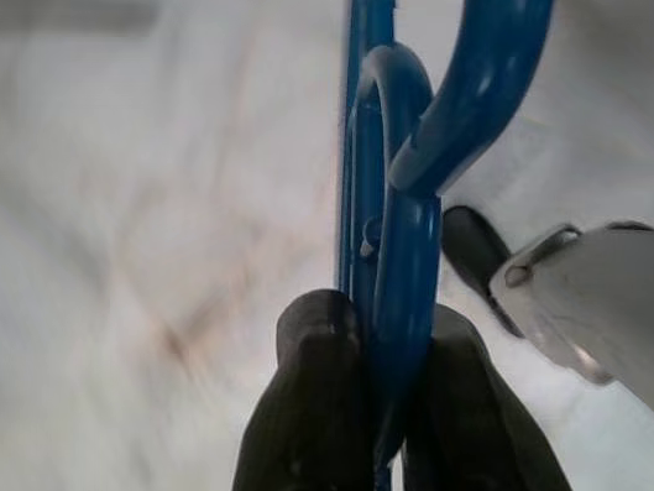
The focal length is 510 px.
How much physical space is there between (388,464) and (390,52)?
2.74 inches

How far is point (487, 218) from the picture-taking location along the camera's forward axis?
25.76 inches

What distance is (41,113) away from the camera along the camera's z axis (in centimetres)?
79.3

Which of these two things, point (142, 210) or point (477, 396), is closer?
point (477, 396)

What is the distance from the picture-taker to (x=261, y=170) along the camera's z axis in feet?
2.238

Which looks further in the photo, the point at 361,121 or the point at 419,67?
the point at 361,121

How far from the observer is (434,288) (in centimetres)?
7.2

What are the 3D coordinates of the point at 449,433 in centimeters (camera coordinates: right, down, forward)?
(1.5, 2.4, 6.3)

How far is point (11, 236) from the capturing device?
0.795 meters

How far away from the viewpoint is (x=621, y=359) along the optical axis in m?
0.213

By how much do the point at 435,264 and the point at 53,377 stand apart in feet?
2.883

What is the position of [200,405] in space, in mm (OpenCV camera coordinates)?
(-189, 241, 743)

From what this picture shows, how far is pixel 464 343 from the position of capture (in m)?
0.075

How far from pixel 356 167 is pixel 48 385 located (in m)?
0.856

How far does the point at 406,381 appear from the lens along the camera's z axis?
0.242 feet

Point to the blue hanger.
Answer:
(401, 268)

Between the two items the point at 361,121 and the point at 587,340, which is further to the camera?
the point at 587,340

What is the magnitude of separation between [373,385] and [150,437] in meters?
0.799
